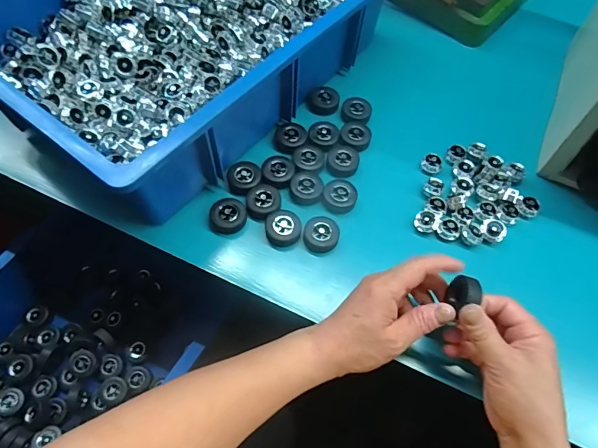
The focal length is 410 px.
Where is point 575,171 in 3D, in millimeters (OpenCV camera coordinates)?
(337, -64, 484)

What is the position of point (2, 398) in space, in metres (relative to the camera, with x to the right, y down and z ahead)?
(-0.397, 0.235, 0.569)

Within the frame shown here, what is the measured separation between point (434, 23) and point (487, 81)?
0.127 meters

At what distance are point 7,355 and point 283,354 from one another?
0.497 m

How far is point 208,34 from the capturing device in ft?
1.759

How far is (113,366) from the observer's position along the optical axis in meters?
0.596

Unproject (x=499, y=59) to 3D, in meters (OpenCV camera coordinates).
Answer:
(0.341, -0.278, 0.684)

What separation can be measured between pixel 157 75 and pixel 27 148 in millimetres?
174

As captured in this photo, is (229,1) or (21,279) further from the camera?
(21,279)

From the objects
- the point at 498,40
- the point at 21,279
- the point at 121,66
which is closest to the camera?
the point at 121,66

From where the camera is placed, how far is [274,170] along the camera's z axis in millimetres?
471

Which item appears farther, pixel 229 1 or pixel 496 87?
pixel 496 87

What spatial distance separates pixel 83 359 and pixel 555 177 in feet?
2.203

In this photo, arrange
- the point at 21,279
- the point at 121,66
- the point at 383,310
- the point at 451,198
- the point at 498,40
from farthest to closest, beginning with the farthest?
1. the point at 498,40
2. the point at 21,279
3. the point at 121,66
4. the point at 451,198
5. the point at 383,310

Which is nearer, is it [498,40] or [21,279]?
[21,279]

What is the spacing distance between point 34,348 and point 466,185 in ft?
2.085

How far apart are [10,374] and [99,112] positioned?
1.278 ft

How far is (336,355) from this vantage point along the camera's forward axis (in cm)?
32.9

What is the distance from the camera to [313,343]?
0.333m

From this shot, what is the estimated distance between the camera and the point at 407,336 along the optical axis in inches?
12.86

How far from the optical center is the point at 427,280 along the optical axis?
374 millimetres

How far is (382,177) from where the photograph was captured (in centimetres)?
49.5

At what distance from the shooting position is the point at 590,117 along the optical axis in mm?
417
